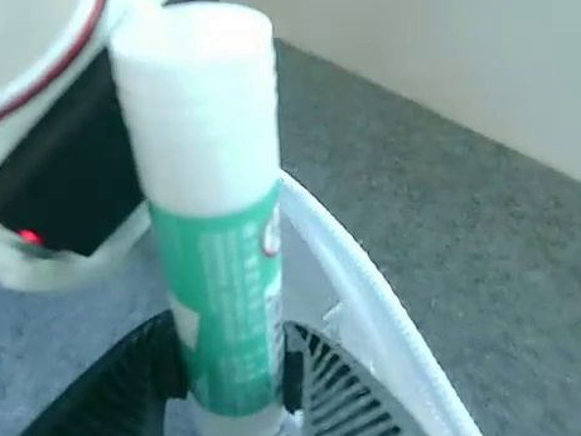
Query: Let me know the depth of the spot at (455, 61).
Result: Approximately 49.1 cm.
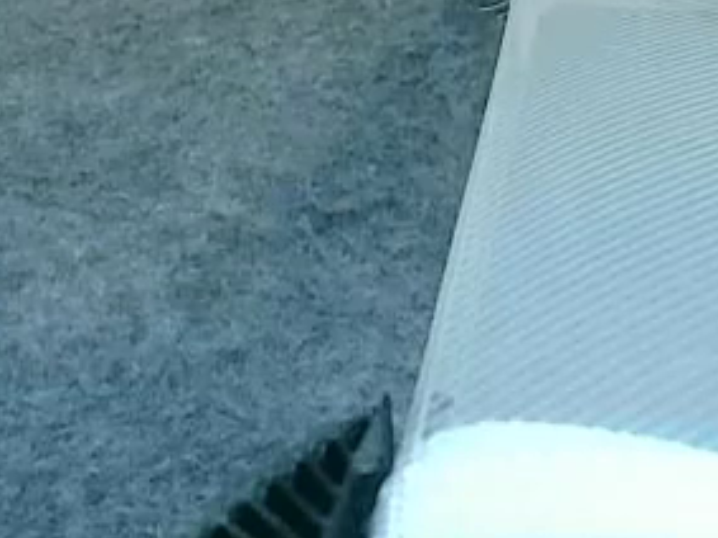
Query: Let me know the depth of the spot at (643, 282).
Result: Approximately 23.1 cm.
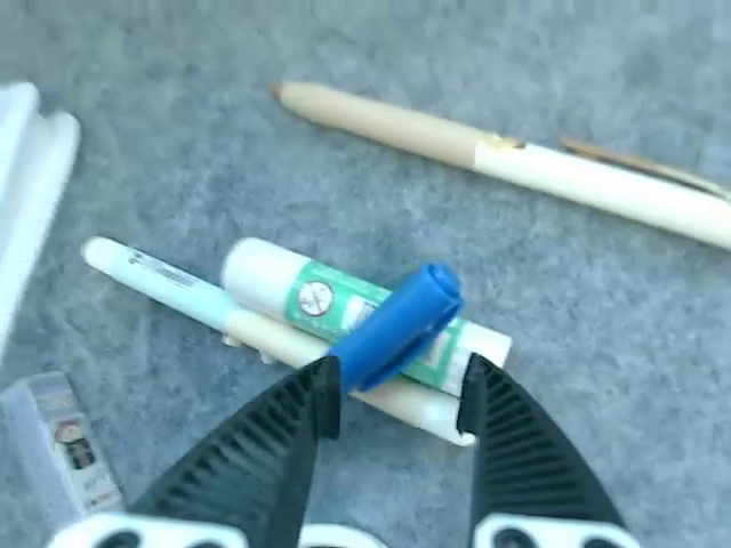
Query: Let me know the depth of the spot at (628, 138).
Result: Approximately 13.3 cm.
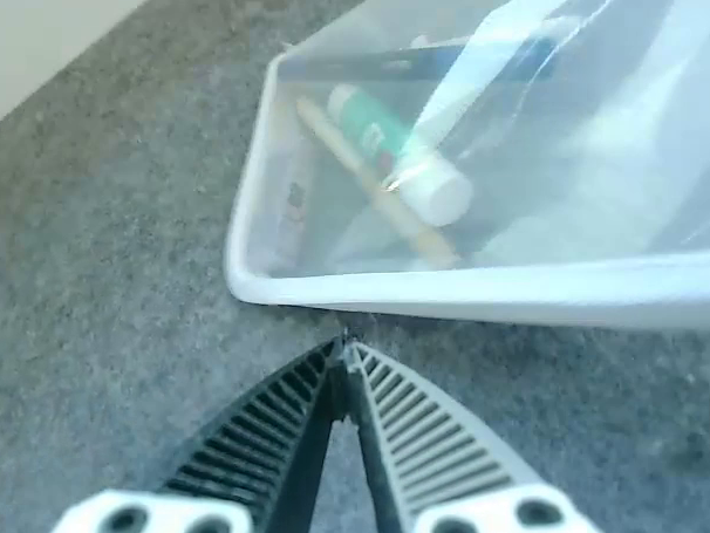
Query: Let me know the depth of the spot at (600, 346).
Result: Approximately 18.2 cm.
